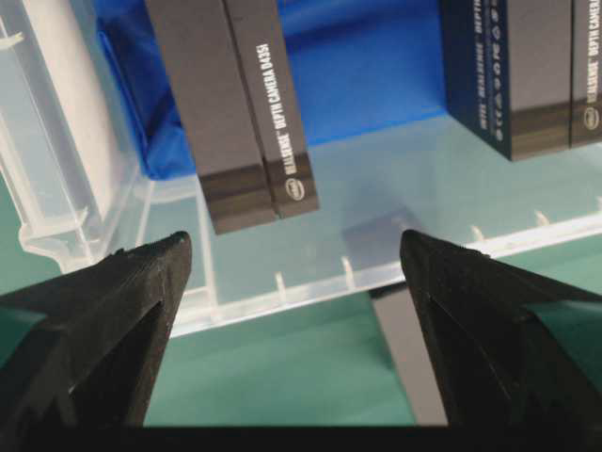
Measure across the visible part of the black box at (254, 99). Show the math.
Actual span ~ 5.4 cm
Endpoints: (181, 117), (294, 90)
Span in pixels = sqrt((294 - 181)**2 + (117 - 90)**2) = 116 px
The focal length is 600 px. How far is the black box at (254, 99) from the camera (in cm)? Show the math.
Distance from the camera = focal length * actual span / span in pixels = 600 * 5.4 / 116 = 27.9 cm
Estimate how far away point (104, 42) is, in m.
0.33
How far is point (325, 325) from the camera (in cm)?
46.3
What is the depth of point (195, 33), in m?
0.26
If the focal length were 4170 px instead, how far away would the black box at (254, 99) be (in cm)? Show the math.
Distance from the camera = focal length * actual span / span in pixels = 4170 * 5.4 / 116 = 194.1 cm
